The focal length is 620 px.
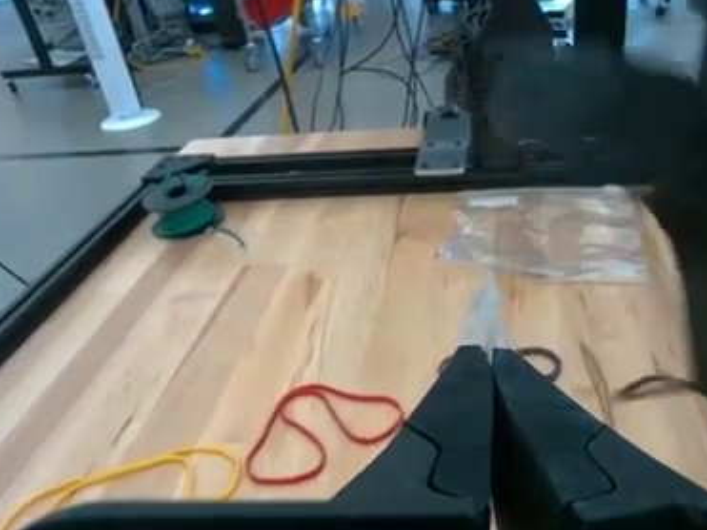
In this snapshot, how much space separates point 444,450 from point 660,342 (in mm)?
386

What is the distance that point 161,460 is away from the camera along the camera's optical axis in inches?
14.98

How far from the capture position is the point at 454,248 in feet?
1.738

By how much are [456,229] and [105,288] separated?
0.311m

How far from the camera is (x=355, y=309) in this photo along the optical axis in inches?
18.97

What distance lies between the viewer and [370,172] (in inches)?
25.91

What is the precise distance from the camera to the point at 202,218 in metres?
0.628

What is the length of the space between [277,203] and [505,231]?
0.812 ft

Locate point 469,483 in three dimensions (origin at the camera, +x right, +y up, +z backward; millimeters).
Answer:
(12, -22, -60)

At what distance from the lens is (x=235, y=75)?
4022 mm

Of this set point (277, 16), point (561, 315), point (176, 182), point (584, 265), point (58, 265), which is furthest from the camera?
point (277, 16)

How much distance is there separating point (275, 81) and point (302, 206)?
130.92 inches

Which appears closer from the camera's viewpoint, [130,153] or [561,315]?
[561,315]

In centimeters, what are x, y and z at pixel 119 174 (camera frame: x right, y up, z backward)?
(-102.1, 39.9, -286.6)

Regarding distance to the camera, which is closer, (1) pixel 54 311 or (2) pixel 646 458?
(2) pixel 646 458

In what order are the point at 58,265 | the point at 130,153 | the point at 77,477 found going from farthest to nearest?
1. the point at 130,153
2. the point at 58,265
3. the point at 77,477

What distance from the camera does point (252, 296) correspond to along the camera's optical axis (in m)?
0.519

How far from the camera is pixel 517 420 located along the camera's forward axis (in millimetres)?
76

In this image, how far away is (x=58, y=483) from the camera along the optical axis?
0.381 metres

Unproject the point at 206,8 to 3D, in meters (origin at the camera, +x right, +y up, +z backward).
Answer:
(-0.977, 1.734, -4.331)

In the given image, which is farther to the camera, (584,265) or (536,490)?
(584,265)

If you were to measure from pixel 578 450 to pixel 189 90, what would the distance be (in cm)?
405.5

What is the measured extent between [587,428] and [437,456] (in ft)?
0.064
